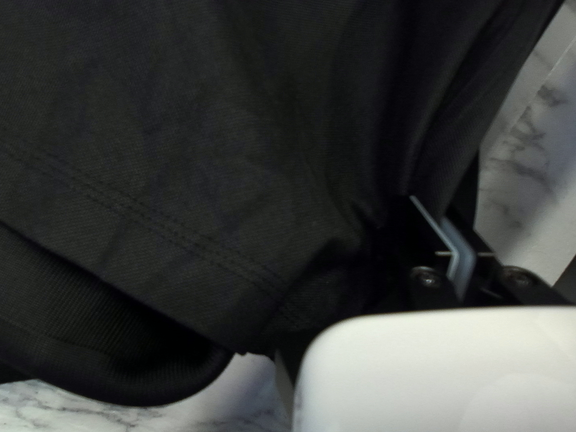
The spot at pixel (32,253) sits 13.2 cm from the camera.
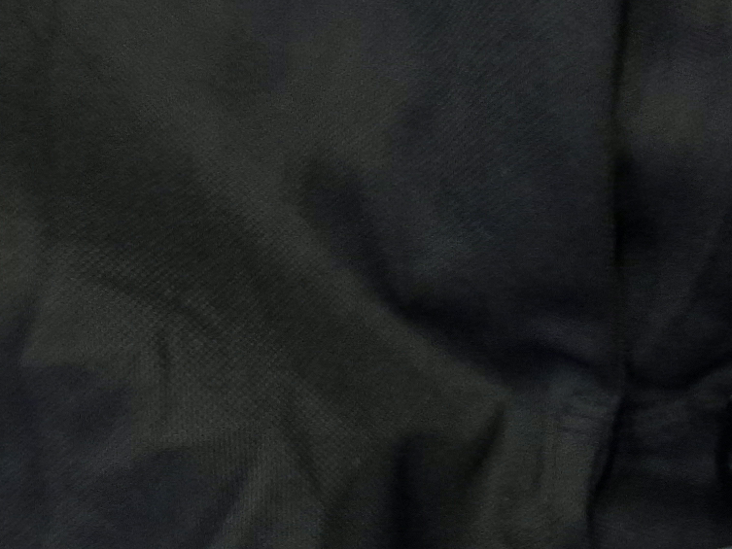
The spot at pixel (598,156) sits 15.8 cm from the camera.
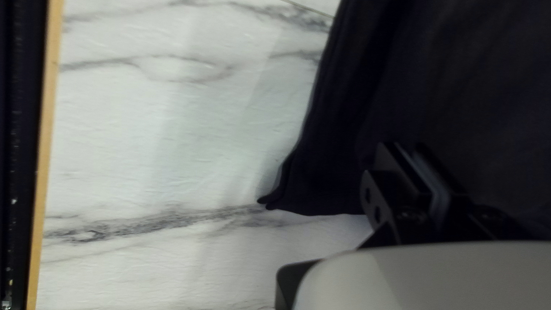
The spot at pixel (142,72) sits 17.2 cm from the camera.
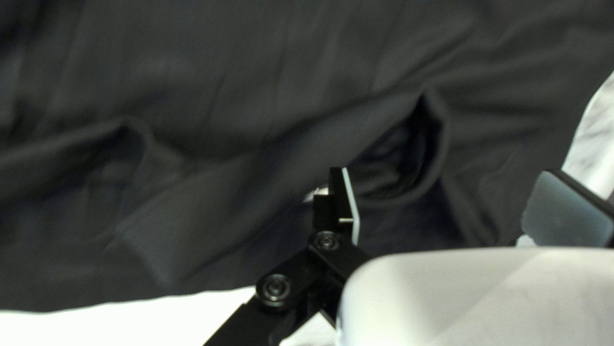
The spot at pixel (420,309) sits 6.8 cm from the camera.
